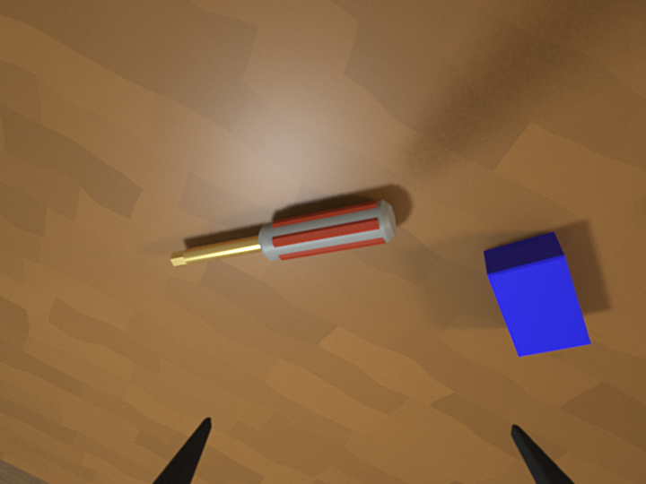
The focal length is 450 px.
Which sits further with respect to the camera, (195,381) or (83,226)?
(195,381)

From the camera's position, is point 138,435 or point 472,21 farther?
point 138,435

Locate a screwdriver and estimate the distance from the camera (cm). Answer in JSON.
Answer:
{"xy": [305, 235], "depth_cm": 22.9}

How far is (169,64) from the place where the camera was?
0.224 metres

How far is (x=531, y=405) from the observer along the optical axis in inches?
11.06

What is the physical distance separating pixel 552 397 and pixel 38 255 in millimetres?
351

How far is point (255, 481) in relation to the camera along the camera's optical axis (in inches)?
15.51

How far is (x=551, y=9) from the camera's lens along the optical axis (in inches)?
7.00

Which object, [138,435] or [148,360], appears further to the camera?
[138,435]

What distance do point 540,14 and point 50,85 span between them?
0.800ft

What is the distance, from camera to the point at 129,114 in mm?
242

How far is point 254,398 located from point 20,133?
0.764ft

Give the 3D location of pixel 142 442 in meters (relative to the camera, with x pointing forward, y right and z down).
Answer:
(0.403, -0.162, 0.180)

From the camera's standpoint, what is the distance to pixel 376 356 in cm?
28.9

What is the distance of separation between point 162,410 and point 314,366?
153mm

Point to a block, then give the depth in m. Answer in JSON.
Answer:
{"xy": [536, 295], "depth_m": 0.215}

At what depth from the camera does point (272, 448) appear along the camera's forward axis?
364mm

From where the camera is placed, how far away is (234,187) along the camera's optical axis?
25.1cm

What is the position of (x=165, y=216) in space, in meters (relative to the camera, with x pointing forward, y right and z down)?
(0.271, -0.095, -0.015)
